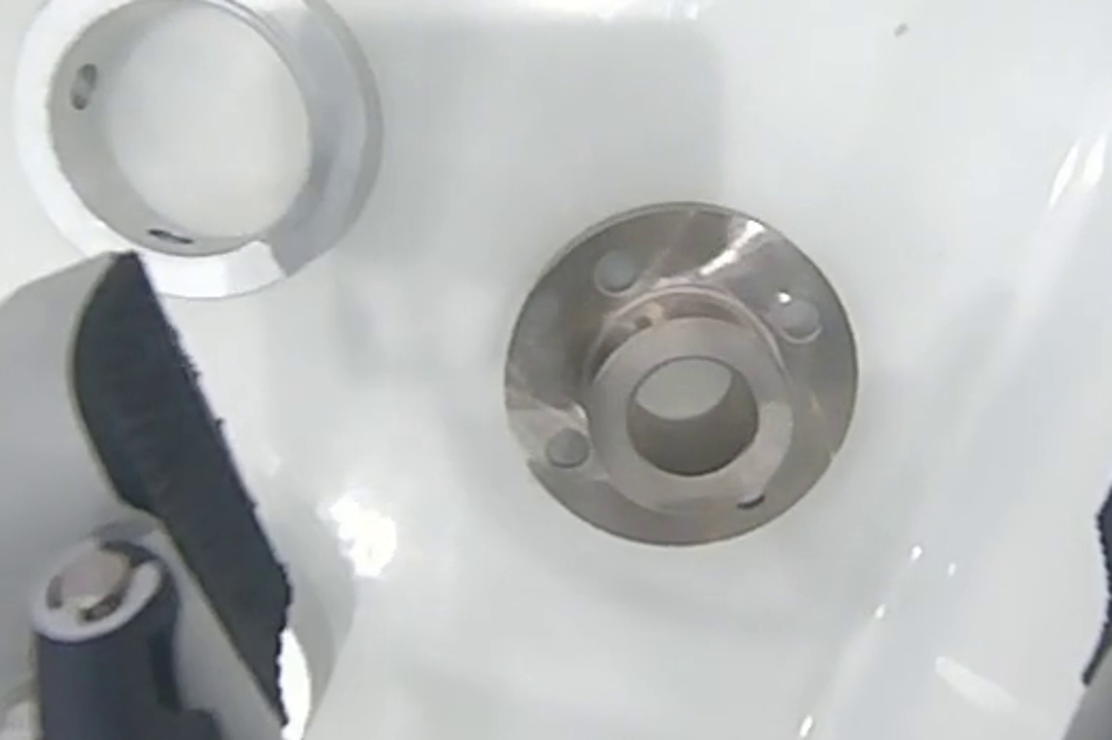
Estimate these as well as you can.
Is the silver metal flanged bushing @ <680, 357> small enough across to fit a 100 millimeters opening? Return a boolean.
True
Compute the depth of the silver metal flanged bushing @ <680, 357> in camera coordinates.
~149 millimeters.
